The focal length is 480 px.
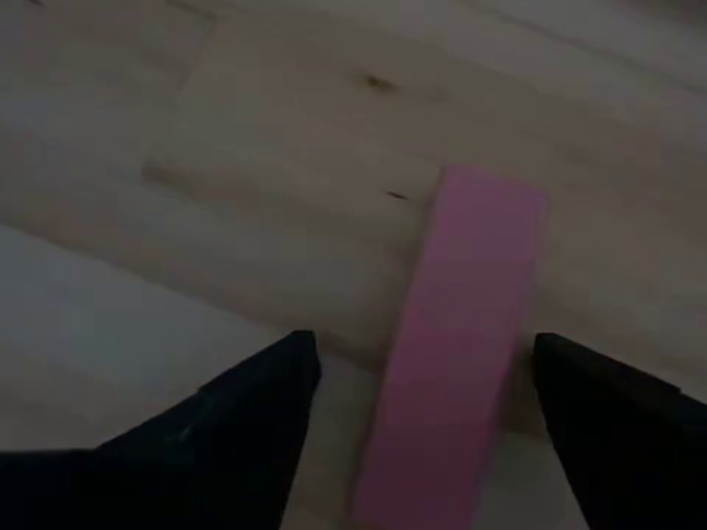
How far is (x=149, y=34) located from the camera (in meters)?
0.111

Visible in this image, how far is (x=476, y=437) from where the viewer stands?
0.305 feet

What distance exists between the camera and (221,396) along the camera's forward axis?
7.3 centimetres

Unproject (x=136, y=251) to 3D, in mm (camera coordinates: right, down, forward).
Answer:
(-46, -3, 104)

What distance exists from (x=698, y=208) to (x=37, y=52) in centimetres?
15.3

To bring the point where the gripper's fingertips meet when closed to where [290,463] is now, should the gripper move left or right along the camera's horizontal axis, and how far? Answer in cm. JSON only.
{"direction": "left", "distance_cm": 2.8}

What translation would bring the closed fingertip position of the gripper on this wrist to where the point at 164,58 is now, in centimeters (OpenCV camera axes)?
(-5.9, -6.6, 0.2)

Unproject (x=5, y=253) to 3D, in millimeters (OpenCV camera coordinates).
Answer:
(-73, -2, 104)

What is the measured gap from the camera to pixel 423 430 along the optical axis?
0.308 ft

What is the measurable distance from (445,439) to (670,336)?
0.054 metres

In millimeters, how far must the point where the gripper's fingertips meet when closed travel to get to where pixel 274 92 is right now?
67

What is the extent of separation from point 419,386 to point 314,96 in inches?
2.64

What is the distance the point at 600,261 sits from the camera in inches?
4.00

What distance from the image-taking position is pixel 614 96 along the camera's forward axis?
0.350 feet

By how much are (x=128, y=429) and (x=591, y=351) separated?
0.306 feet

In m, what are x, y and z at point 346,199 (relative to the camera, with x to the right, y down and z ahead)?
(-0.001, -0.014, 0.105)

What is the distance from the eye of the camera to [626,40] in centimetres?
10.9

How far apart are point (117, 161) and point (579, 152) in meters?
0.102

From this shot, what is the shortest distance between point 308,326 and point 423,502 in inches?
1.64

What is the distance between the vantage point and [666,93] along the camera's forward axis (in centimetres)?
10.7

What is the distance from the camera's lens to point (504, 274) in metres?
0.098

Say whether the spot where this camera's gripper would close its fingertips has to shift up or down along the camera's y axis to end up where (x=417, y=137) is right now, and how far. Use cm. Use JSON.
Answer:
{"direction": "up", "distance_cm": 4.7}
